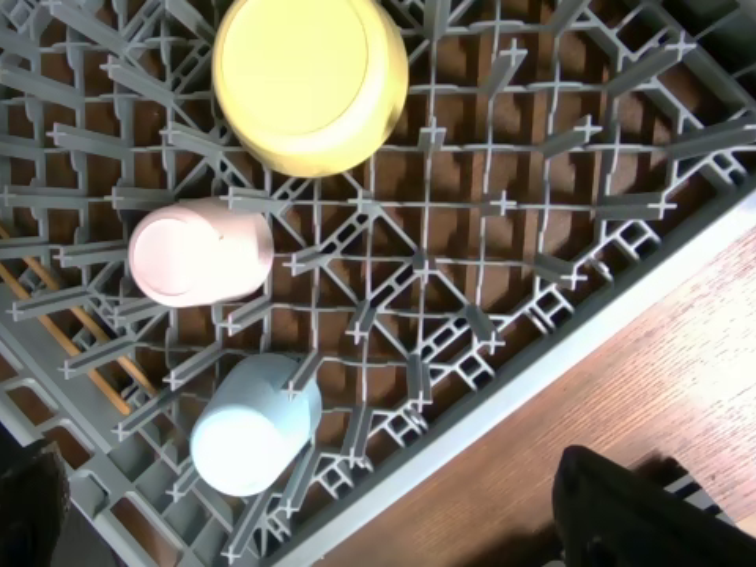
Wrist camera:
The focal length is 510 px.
Q: The rack at <518, 270>: how far in front of the fingers, along the direction the hand points? Use cm. Digits only.
A: 25.4
Q: Is the rack at <518, 270> on the left or right of the gripper as seen in the photo?
A: right
